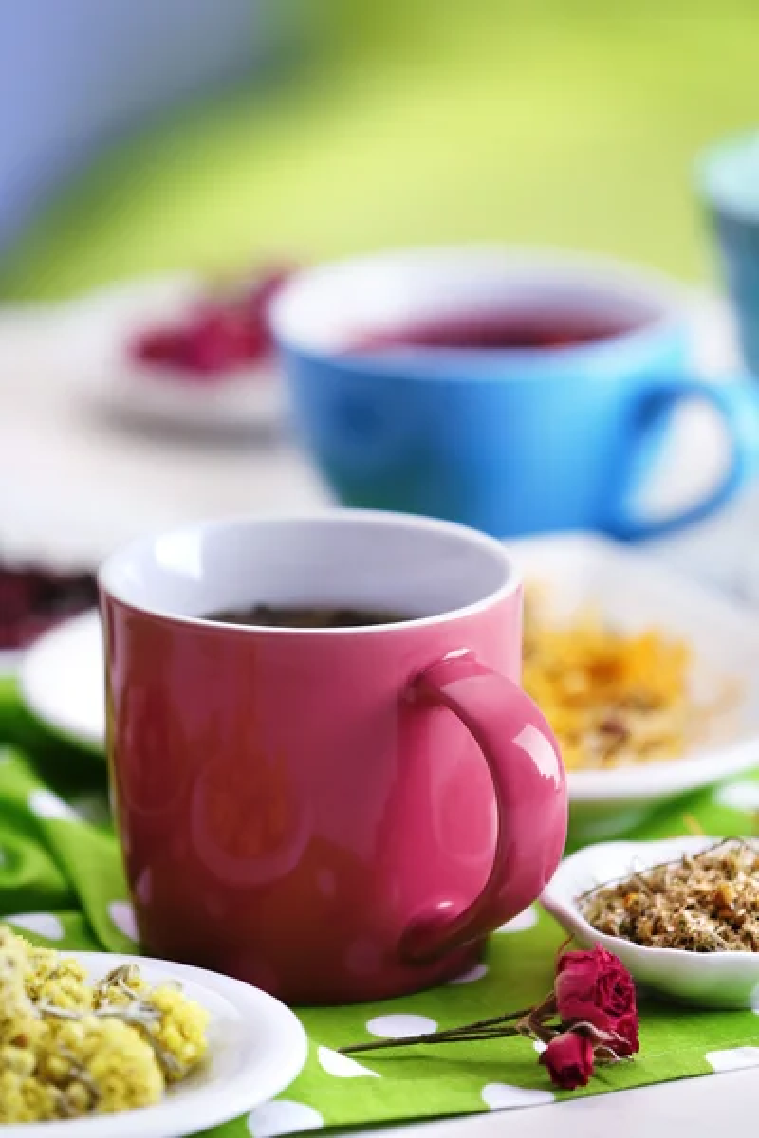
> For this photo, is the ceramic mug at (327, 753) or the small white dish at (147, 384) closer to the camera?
the ceramic mug
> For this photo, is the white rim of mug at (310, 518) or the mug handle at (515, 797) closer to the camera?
the mug handle
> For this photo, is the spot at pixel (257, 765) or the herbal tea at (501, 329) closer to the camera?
the spot at pixel (257, 765)
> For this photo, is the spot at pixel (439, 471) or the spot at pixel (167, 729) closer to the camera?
the spot at pixel (167, 729)
